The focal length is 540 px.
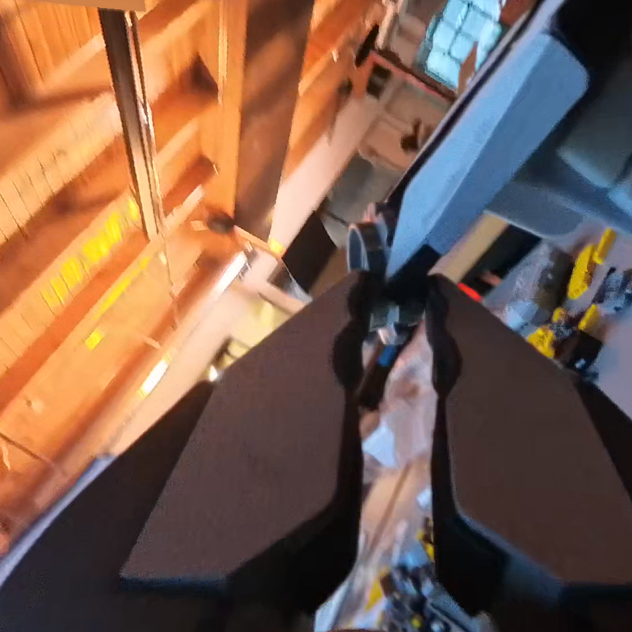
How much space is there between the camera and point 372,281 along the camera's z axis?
0.441ft

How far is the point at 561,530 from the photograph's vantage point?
0.211ft

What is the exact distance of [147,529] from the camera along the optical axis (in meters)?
0.074

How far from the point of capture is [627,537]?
62 mm

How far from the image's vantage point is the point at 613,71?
11.6 centimetres

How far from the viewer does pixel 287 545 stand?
0.068m

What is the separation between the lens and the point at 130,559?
0.070m
